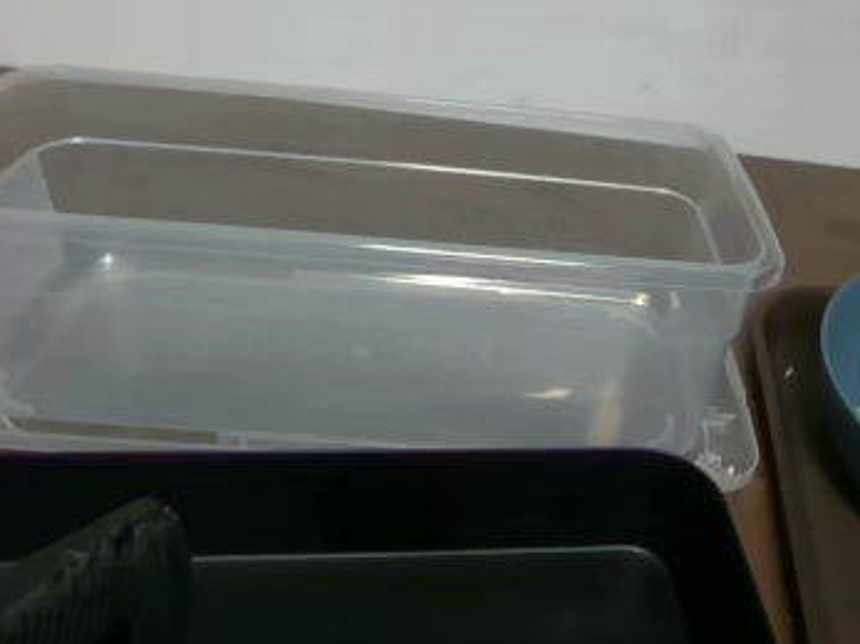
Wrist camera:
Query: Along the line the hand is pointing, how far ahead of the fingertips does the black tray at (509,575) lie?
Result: About 130 mm along the axis.
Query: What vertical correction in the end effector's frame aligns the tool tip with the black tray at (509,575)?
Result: You'd move 146 mm down.
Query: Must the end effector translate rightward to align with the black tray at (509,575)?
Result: No.
